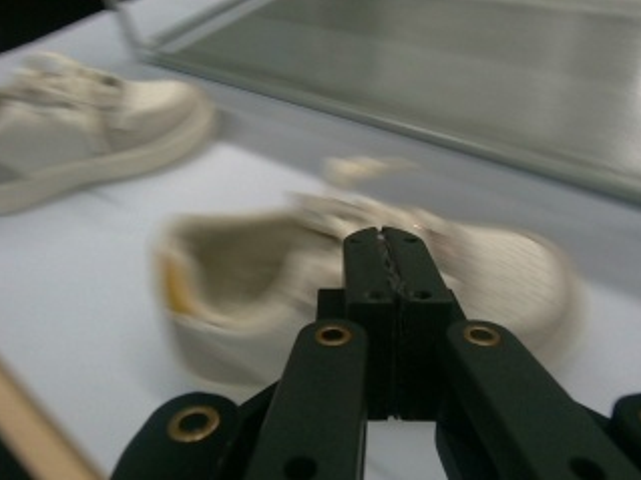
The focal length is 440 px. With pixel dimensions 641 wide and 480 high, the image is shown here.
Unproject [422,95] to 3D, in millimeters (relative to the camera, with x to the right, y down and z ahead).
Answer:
(75, -106, 316)

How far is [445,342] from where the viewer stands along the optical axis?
0.070 meters

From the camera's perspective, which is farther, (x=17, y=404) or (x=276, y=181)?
(x=276, y=181)

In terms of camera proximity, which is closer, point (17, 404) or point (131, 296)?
point (17, 404)

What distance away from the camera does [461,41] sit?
36.5 centimetres

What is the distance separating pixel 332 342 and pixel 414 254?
0.106 feet

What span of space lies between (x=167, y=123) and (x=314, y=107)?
0.344 ft

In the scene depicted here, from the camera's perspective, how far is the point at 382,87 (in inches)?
13.09

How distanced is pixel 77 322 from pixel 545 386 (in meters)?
0.225

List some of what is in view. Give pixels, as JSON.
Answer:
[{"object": "blurred shoe", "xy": [238, 290]}]

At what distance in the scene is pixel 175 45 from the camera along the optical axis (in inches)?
17.31

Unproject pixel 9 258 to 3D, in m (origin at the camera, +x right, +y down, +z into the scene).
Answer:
(-0.181, 0.011, 0.262)

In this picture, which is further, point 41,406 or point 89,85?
point 89,85

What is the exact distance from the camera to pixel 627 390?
161 mm

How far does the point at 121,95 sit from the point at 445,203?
0.209 m

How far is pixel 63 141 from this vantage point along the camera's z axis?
265 mm

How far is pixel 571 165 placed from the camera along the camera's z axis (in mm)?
238

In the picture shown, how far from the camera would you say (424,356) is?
7.6 centimetres
